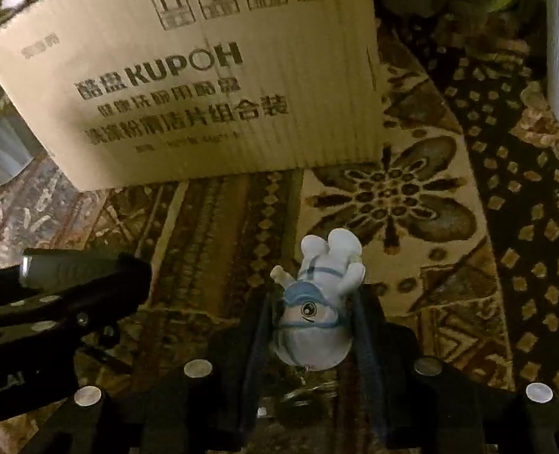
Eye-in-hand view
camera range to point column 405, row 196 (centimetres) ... 19.3
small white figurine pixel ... column 313, row 304
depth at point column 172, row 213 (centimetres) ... 22.8
